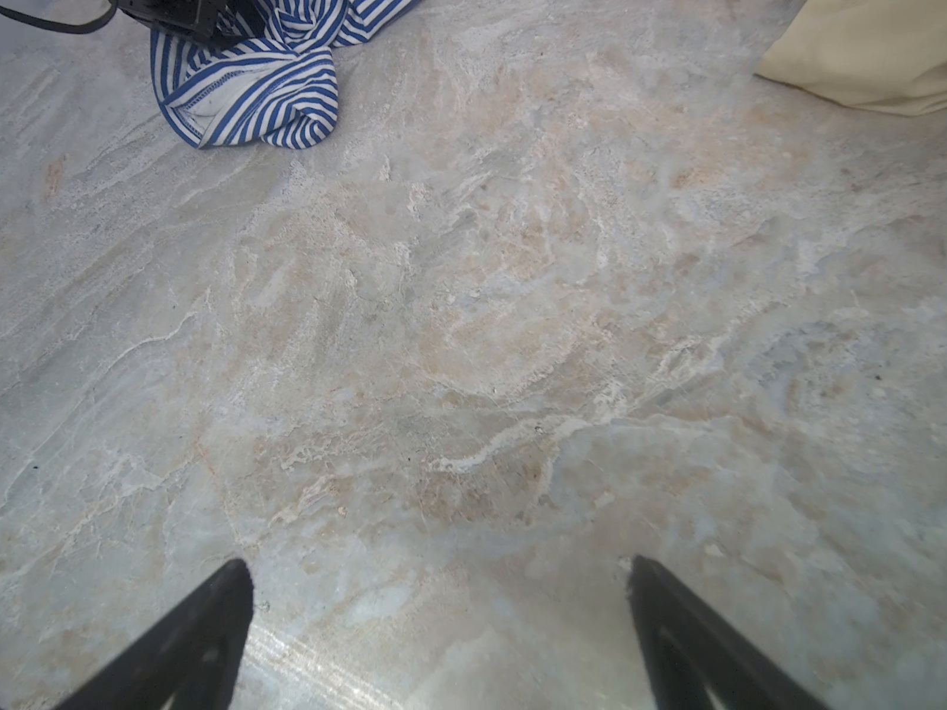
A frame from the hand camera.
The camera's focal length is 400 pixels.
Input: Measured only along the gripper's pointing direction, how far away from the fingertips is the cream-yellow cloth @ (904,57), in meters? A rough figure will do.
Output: 0.22 meters ahead.
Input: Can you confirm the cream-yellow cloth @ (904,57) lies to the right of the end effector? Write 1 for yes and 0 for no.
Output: 1
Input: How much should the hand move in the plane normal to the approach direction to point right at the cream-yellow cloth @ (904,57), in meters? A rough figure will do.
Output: Go 0.27 meters to the right and 0.13 meters up.
